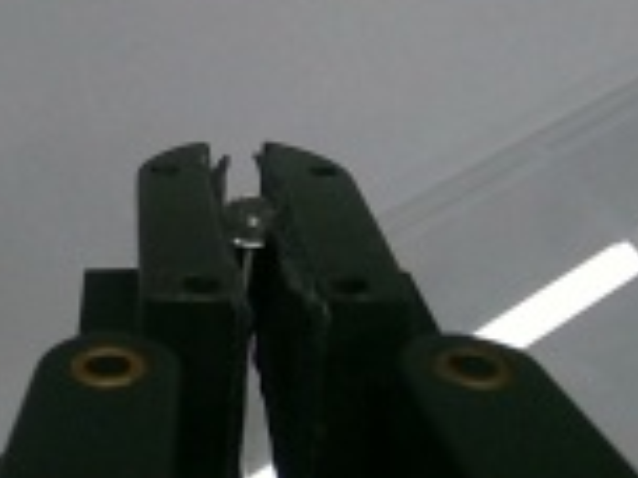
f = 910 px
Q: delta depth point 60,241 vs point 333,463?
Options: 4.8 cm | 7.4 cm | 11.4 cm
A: 7.4 cm
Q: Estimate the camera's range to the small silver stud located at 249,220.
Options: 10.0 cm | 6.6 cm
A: 10.0 cm
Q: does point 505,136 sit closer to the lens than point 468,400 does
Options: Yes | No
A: No
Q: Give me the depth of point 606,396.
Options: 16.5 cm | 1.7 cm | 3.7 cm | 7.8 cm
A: 16.5 cm
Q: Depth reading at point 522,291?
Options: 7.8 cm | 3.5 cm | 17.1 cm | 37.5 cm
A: 17.1 cm
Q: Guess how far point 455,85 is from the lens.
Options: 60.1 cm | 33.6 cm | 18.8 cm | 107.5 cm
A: 18.8 cm
